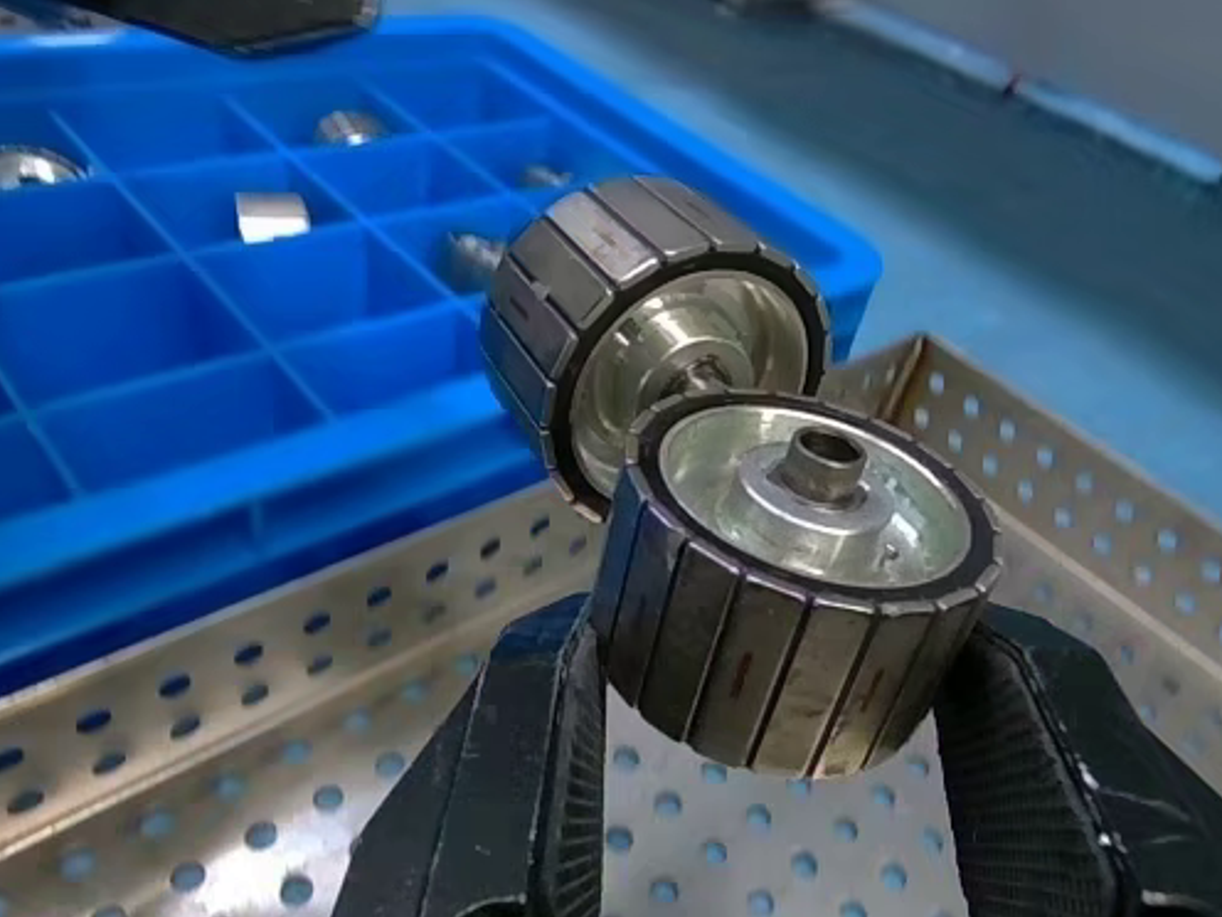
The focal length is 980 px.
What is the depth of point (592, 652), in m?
0.090
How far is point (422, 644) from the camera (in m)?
0.229
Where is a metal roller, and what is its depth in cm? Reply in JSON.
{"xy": [789, 582], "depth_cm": 7.7}
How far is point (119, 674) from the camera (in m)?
0.173
